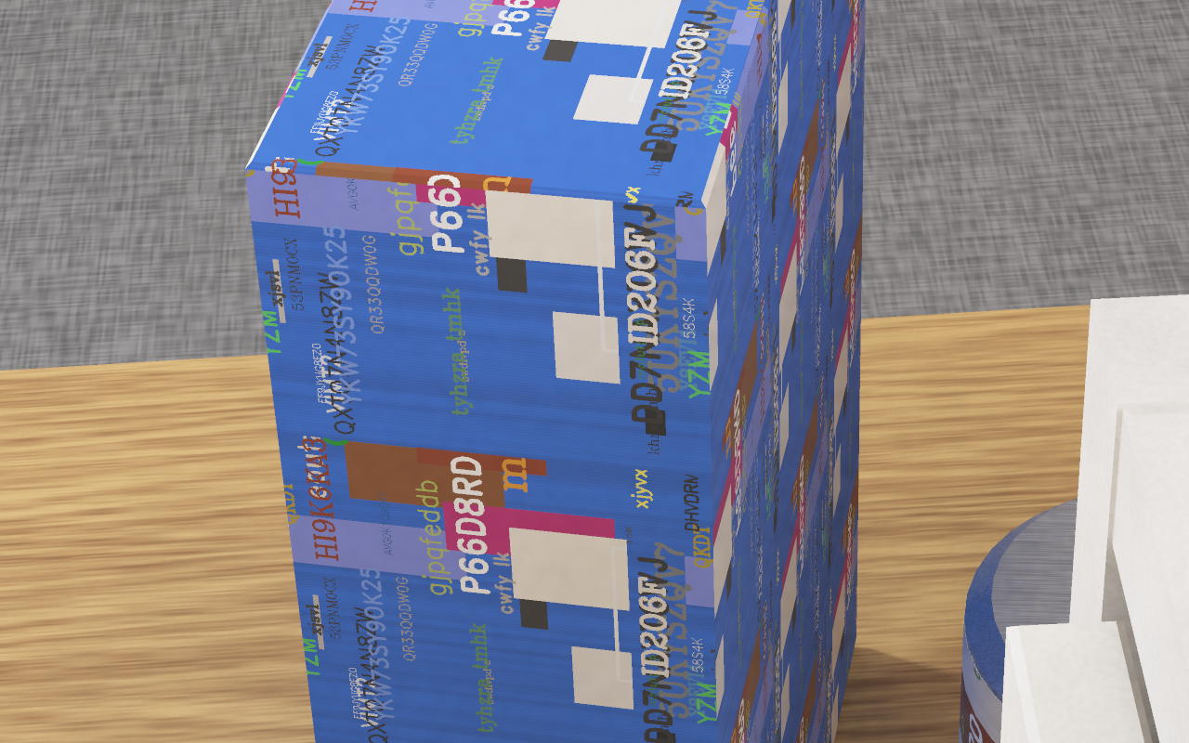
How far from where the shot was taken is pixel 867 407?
751 millimetres

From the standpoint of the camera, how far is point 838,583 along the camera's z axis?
2.104 feet

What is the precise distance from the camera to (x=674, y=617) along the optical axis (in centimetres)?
48.0

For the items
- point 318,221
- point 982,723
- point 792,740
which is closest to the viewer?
point 318,221

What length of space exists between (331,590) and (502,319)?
61 mm

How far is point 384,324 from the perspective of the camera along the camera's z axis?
458 millimetres

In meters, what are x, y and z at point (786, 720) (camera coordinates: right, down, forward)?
(0.034, 0.061, 0.578)

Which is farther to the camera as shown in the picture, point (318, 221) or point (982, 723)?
point (982, 723)

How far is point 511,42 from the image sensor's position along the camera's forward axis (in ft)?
1.53

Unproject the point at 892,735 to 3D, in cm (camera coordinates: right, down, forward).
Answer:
(6.0, 7.3, 66.6)

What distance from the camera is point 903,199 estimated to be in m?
2.11

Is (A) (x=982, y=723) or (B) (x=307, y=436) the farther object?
(A) (x=982, y=723)

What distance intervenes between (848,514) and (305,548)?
0.19 metres

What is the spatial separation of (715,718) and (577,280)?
81 millimetres

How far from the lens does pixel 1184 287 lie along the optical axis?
6.648 ft

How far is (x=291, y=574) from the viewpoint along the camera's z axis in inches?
28.03

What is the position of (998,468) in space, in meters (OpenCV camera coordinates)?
(0.089, 0.022, 0.731)

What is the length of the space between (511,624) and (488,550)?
0.01 metres

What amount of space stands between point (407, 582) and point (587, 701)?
0.03 m

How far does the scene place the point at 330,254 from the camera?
17.80 inches

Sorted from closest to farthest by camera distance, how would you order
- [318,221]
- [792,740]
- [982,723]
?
[318,221]
[982,723]
[792,740]

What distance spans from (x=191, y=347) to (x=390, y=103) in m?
1.57
